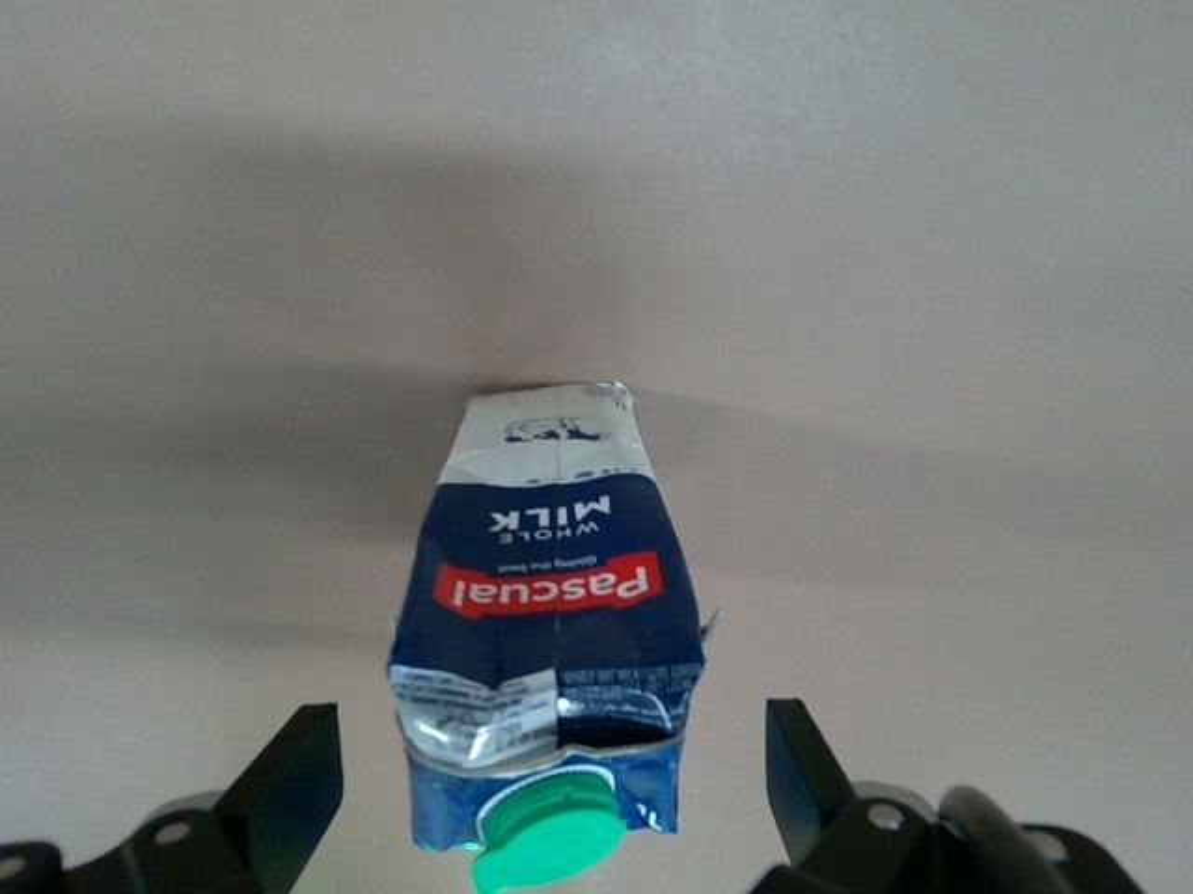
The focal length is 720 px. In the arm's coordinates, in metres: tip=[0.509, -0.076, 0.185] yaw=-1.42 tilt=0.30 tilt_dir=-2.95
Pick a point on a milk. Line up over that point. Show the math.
Milk: pixel (545, 636)
Spot straight below the gripper: (553, 712)
Gap right in the image ≈ -0.001 m
Gap up in the image ≈ 0.019 m
Image right, in the arm's axes = (cos(yaw), sin(yaw)) = (cos(-1.42), sin(-1.42)) = (0.150, -0.989)
Image up, in the arm's axes = (-sin(yaw), cos(yaw)) = (0.989, 0.150)
Move = gap right · image right + gap up · image up = -0.001 · (0.150, -0.989) + 0.019 · (0.989, 0.150) = (0.019, 0.004) m
Target = tip + move = (0.509, -0.076) + (0.019, 0.004) = (0.528, -0.072) m
Length of the move = √(0.019² + 0.004²) = 0.019 m
Lined up before the move (within 0.02 m)? 0.019 < 0.02, so yes
